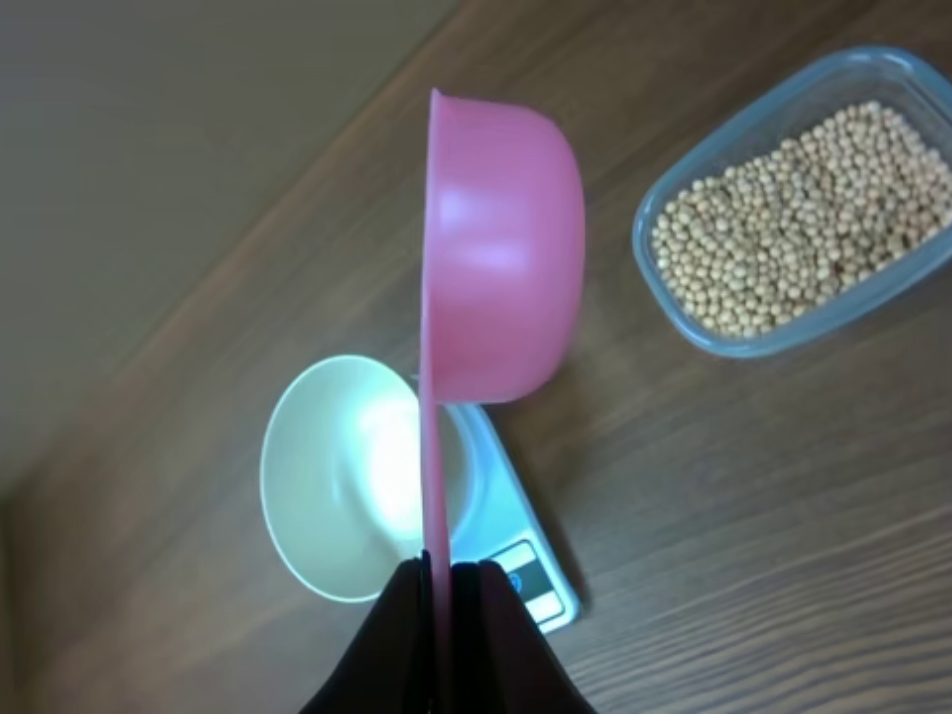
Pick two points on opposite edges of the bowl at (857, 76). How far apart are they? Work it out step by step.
True span ~ 12.3 cm
Edge pixels: (753, 103), (882, 303)
Span in pixels = sqrt((882 - 753)**2 + (303 - 103)**2) = 238 px
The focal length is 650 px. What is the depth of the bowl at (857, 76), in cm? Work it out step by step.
Depth = focal length * true span / span in pixels = 650 * 12.3 / 238 = 33.6 cm
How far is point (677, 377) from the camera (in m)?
0.418
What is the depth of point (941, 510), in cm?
33.2
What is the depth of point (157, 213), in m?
0.625
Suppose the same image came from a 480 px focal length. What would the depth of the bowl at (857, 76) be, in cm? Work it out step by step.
Depth = focal length * true span / span in pixels = 480 * 12.3 / 238 = 24.8 cm
